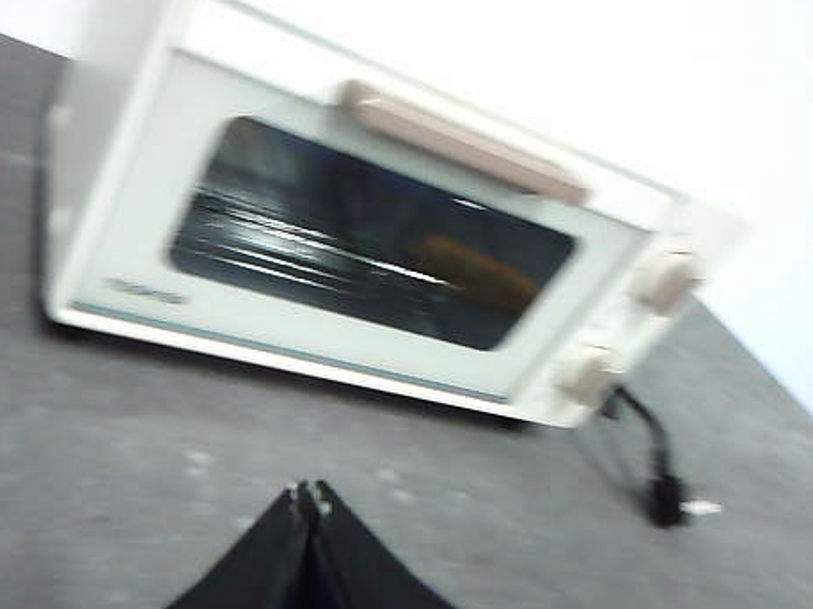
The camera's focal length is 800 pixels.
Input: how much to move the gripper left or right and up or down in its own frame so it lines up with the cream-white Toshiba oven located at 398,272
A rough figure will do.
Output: 5 centimetres right / 4 centimetres down
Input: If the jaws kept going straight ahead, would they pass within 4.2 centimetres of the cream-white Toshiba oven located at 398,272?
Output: no
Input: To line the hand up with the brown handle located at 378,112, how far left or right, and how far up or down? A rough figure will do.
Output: 3 centimetres right / 4 centimetres up
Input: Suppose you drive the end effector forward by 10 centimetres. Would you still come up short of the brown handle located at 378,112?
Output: yes
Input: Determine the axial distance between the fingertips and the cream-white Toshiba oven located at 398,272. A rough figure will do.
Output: approximately 31 centimetres
